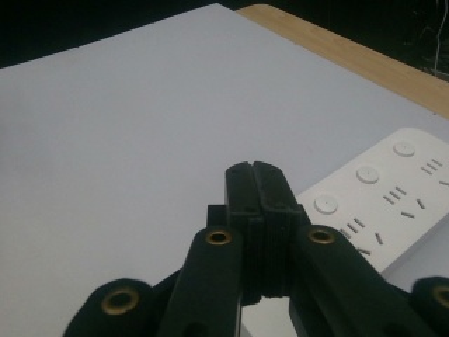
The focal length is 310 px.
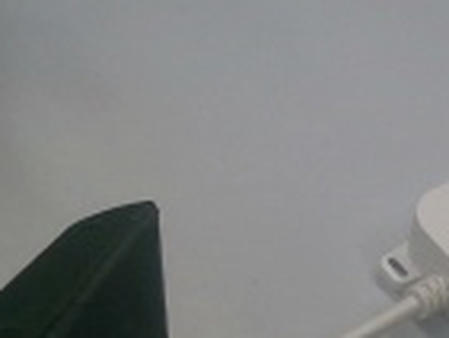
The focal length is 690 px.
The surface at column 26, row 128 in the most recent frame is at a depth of 36.8 cm.
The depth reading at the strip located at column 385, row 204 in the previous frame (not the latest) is 20.2 cm.
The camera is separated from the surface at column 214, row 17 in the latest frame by 43.2 cm.
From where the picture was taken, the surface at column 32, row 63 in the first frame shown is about 41.6 cm away.
